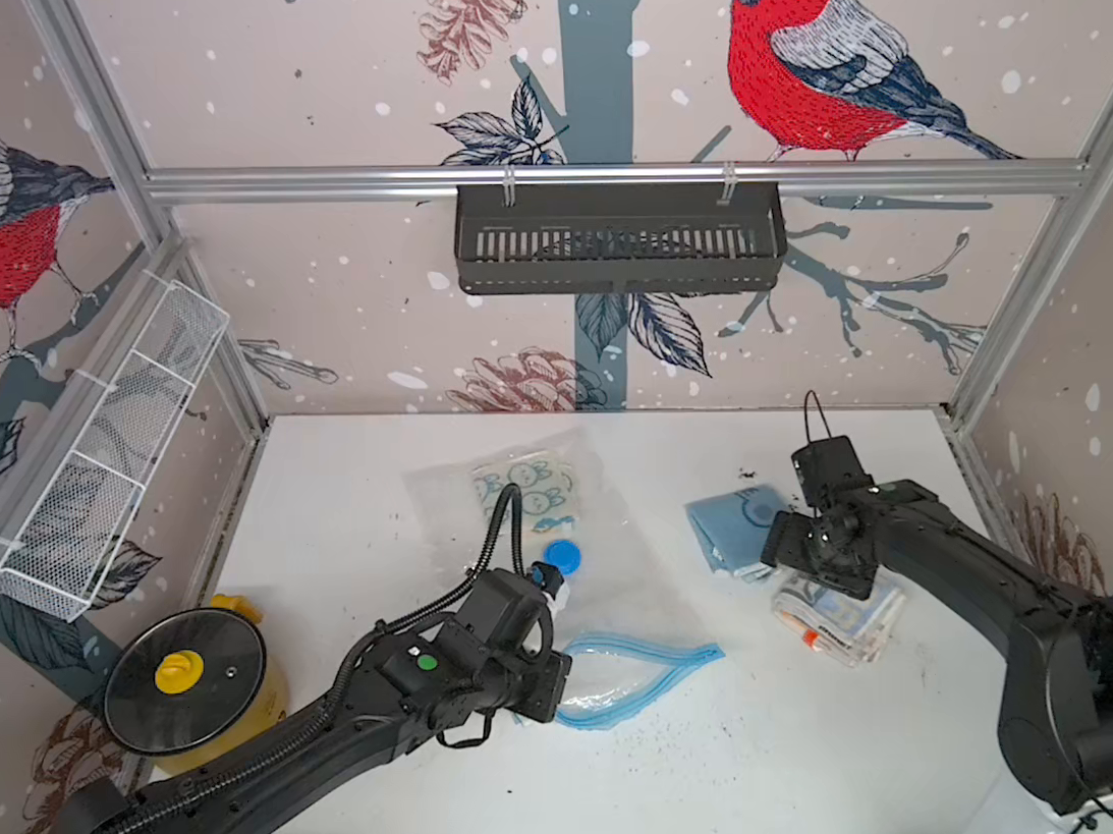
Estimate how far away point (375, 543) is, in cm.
106.7
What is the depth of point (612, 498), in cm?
110.8
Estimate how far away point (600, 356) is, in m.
1.202
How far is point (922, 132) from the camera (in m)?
0.924
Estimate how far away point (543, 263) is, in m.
1.065
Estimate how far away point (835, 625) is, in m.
0.955
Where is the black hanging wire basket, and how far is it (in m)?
(510, 238), 0.954 m
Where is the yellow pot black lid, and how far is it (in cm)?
(184, 676), 79.0 cm
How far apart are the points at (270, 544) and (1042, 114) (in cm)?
115.6
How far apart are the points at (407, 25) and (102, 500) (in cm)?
65.7
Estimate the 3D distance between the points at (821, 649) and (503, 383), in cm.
63.9
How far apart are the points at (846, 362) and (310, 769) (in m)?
1.023
